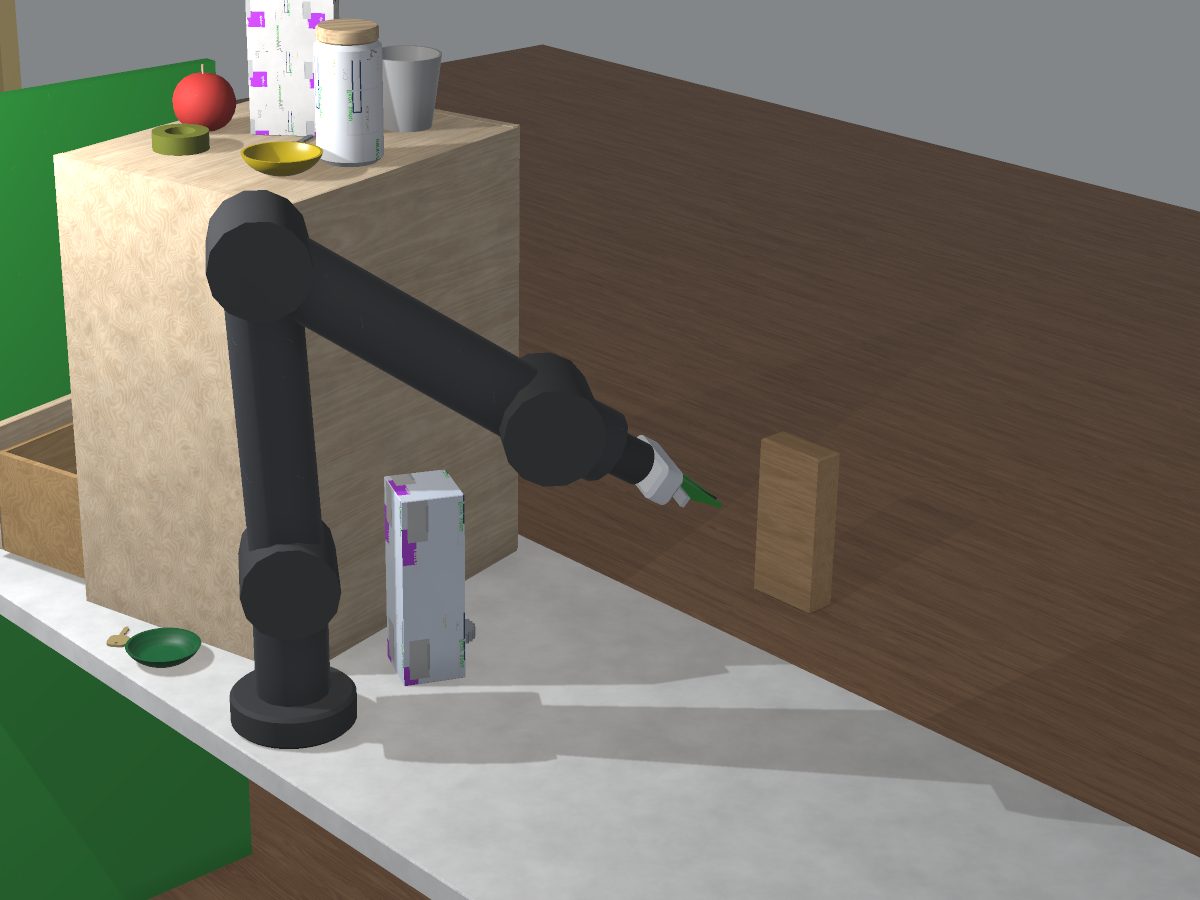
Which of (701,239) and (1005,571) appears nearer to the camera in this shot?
(1005,571)

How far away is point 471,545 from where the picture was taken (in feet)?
8.58

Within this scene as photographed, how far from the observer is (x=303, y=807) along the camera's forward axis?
2.20 meters

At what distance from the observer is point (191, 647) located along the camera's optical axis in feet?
8.00

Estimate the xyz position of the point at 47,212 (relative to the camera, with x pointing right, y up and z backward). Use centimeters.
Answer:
(-69.7, 29.9, -288.1)

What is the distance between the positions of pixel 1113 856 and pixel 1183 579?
7.843ft

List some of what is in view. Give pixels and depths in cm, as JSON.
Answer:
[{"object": "cup", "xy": [409, 87], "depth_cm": 245.1}, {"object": "box", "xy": [425, 576], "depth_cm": 234.5}]

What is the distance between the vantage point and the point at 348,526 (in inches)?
94.87

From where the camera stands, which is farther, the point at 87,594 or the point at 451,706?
the point at 87,594

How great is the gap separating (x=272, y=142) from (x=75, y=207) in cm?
21.8

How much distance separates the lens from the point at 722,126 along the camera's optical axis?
7591 mm

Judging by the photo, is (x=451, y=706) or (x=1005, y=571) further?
(x=1005, y=571)

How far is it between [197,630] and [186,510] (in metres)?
0.14

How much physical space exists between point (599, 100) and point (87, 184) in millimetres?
5650

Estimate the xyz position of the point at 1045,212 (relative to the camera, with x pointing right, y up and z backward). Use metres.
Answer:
(1.310, 0.698, -6.717)

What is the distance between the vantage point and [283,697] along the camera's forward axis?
2264 millimetres

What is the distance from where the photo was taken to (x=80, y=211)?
7.761ft

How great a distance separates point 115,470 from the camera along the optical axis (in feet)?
8.07
